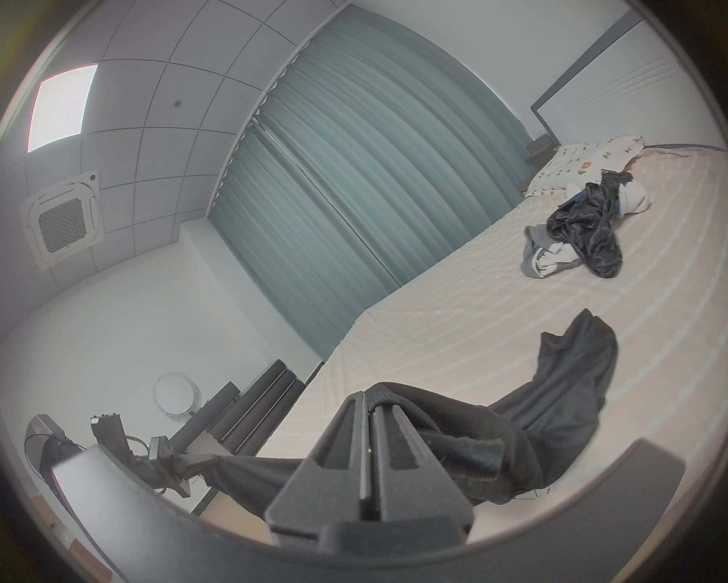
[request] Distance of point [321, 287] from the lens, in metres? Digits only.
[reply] 2.199
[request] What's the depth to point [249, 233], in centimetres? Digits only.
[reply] 228.1
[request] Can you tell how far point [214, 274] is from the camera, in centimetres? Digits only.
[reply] 221.8
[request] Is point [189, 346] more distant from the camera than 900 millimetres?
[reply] Yes
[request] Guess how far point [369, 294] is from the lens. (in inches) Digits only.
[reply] 79.7
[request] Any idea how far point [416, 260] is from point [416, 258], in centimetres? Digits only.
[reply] 2.4
